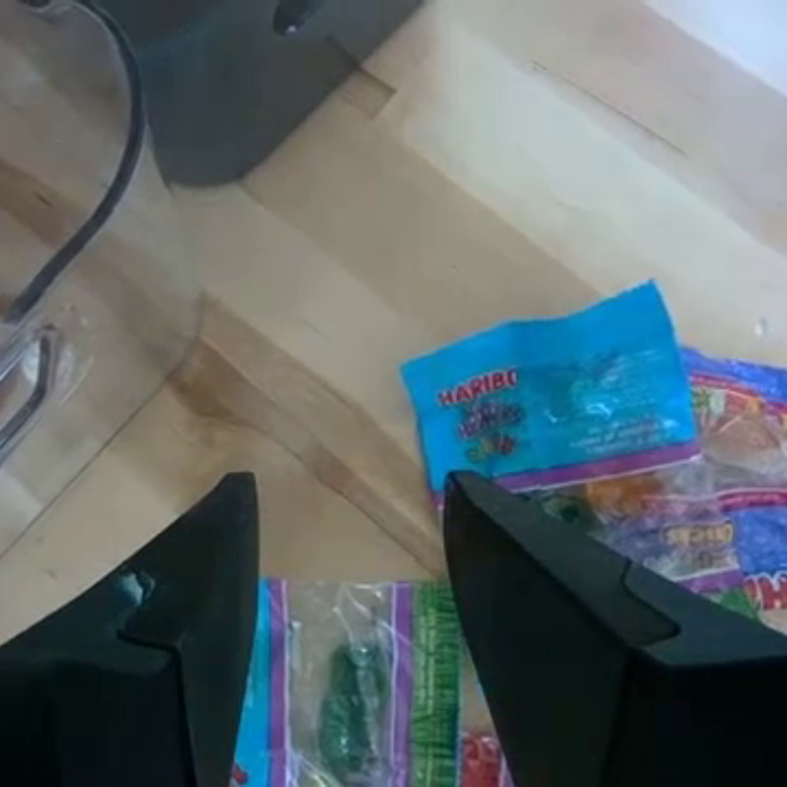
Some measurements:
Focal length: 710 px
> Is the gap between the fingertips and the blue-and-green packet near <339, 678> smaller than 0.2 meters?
yep
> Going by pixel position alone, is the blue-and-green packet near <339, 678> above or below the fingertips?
below
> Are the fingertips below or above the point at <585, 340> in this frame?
below
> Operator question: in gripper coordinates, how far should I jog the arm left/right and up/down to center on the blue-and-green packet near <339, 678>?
0.001 meters left / 0.084 meters down
